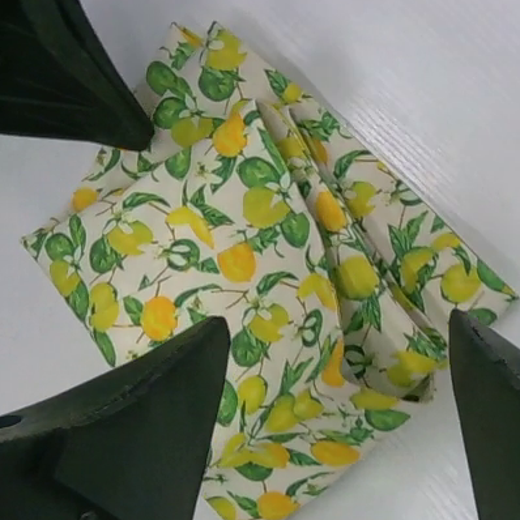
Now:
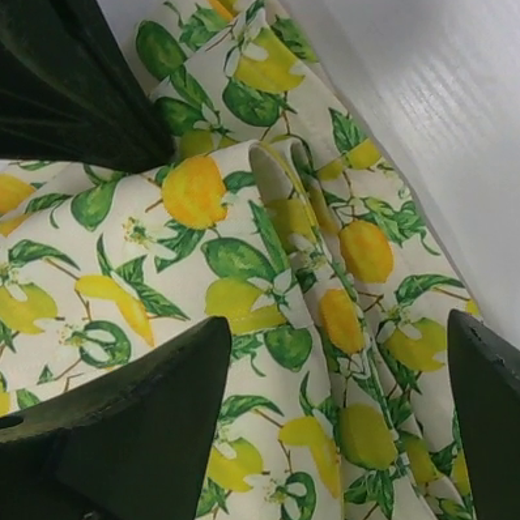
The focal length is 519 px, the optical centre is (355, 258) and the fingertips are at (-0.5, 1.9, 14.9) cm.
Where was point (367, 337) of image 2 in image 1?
[349, 218]
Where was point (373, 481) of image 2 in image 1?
[366, 307]
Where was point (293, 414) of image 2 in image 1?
[303, 276]
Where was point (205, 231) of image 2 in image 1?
[237, 157]
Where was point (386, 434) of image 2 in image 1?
[369, 269]
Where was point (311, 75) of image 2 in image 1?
[251, 51]
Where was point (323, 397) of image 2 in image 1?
[320, 257]
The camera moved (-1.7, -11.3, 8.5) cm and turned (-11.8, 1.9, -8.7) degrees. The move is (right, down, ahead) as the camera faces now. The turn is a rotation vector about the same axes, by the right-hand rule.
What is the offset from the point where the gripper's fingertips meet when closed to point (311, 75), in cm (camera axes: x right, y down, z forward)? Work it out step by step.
Match in image 1: (251, 51)
Lens distortion: small
With the camera's turn undone = (251, 51) rotated by (11.8, -1.9, 8.7) degrees = (265, -105)
Disparity in y = -105 - 75 = -180 px
Pixels from centre = -105 - 258 = -363 px
Depth = (focal length * move down - pixels from centre * move ahead) / disparity = (519 * (-11.3) - (-363) * 8.5) / (-180) = (-5864.7 - (-3085.5)) / (-180) = -2779.2 / (-180) = 15.4 cm
Right of the camera = (x - centre x) * depth / focal length = (311 - 355) * 15.4 / 519 = -1.3 cm
Down from the camera = (y - centre y) * depth / focal length = (75 - 258) * 15.4 / 519 = -5.4 cm
From the fingertips = (right, down, depth) - fingertips = (-1.3, -5.4, 15.4) - (-0.5, 1.9, 14.9) = (-0.8, -7.3, 0.5) cm
Would the fingertips close on that exact spot? no
